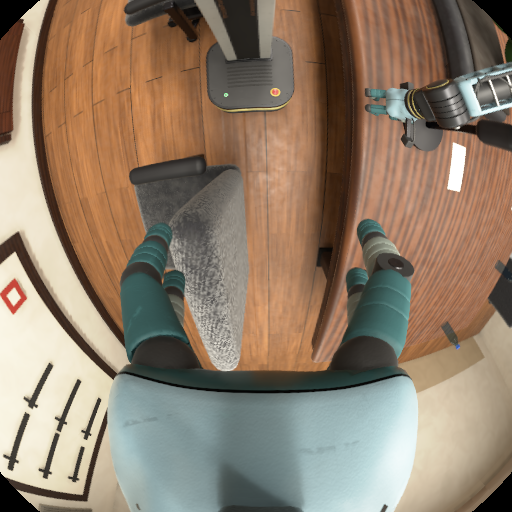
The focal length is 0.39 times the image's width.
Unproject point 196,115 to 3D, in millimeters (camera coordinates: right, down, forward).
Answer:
(-373, -881, 1015)

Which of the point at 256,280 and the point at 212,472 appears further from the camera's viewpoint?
the point at 256,280

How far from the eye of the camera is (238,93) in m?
0.765

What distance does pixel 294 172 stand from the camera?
1.207 m

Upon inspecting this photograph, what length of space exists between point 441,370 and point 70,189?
615.3 centimetres

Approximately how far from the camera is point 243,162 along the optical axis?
1186 millimetres

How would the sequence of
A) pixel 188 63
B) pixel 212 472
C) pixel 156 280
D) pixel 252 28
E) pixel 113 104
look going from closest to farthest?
pixel 212 472
pixel 156 280
pixel 252 28
pixel 188 63
pixel 113 104

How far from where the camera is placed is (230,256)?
45.2 centimetres

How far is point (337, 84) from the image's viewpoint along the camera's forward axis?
0.861 meters

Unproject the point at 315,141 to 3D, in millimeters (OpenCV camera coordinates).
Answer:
(373, -717, 1087)

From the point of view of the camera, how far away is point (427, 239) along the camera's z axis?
0.599 metres

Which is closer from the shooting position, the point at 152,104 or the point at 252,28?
the point at 252,28

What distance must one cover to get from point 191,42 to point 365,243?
5.111 feet

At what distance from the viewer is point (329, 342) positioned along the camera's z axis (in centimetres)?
94.0

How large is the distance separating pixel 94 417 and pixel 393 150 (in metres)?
3.348

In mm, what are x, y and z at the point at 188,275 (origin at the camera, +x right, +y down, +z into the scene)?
(-115, 33, 330)

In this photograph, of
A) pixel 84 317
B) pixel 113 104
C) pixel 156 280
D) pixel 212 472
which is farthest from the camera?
pixel 84 317

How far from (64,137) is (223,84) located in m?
1.553

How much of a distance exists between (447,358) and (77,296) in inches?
247.50

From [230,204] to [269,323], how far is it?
175.2cm

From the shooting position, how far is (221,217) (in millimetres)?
369

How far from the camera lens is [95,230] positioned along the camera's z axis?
147.2 cm

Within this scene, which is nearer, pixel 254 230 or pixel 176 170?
pixel 176 170
